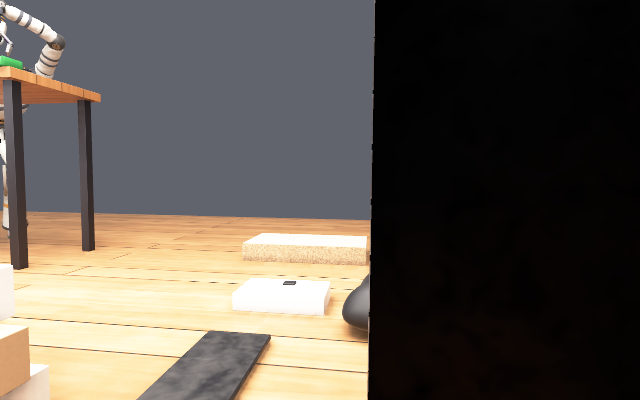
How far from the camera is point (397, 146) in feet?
0.925

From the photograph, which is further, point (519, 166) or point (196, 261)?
point (196, 261)

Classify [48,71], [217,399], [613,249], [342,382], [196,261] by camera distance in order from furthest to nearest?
[48,71], [196,261], [342,382], [217,399], [613,249]

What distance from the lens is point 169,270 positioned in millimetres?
1453

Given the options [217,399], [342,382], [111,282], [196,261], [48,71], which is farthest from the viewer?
[48,71]

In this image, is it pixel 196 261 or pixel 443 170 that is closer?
pixel 443 170

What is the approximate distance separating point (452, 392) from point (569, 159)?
0.199m

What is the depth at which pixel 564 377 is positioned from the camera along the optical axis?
0.275m

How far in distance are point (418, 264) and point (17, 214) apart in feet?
5.584

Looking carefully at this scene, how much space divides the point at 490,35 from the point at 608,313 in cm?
22.3

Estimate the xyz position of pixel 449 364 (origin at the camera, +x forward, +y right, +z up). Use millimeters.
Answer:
(287, 102, -130)

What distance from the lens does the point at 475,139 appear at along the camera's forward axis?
0.898 ft

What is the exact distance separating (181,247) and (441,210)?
1.853 m

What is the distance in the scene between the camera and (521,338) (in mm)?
278

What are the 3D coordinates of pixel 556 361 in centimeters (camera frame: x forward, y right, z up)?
(27.5, 17.9, -12.2)

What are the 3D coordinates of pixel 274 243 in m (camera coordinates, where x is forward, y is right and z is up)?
(1.625, -0.203, -0.194)

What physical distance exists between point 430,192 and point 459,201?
2.3cm

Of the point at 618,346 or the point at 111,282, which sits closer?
the point at 618,346

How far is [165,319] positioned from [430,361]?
0.853 metres

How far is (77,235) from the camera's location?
89.44 inches

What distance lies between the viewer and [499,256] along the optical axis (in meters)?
0.277

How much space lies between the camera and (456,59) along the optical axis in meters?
0.272

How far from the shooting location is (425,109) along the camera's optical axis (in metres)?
0.278
